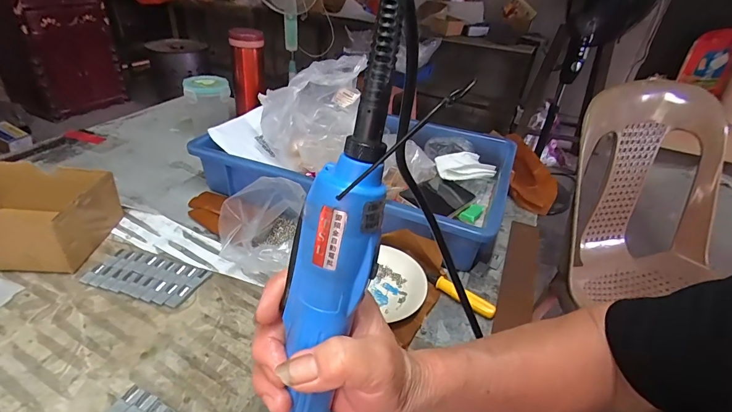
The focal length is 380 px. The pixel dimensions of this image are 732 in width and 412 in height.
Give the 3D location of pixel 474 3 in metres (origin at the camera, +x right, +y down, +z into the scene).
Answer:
(0.562, -1.051, 1.959)

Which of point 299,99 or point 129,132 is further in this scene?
point 129,132

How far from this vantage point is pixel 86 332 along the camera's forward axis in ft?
1.218

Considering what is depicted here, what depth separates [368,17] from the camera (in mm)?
2393

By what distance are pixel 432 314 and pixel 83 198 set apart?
429 mm

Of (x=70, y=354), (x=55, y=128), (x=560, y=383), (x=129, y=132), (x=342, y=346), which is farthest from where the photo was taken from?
(x=55, y=128)

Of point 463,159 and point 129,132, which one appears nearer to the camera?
point 463,159

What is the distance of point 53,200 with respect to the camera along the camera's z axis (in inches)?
18.35

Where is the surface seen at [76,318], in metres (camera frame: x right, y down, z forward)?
(-0.294, 0.114, 0.384)

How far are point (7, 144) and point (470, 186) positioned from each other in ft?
8.315

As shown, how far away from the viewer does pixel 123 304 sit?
0.399 meters

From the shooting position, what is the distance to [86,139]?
0.695m

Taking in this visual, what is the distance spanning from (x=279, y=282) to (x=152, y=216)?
0.407 metres

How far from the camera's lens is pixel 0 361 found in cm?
34.0

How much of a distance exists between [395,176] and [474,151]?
0.509ft

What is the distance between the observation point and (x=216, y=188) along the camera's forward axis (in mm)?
582

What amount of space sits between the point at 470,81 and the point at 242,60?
5.942 feet

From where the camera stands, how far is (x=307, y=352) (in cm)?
18.8

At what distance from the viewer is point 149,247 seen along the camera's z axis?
47.4cm

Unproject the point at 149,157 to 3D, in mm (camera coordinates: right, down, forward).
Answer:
(-378, -84, 658)

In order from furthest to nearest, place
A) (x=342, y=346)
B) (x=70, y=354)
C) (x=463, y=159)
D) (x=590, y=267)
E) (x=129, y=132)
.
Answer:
(x=590, y=267), (x=129, y=132), (x=463, y=159), (x=70, y=354), (x=342, y=346)

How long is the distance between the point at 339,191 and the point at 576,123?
2.658m

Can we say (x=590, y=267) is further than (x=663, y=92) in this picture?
Yes
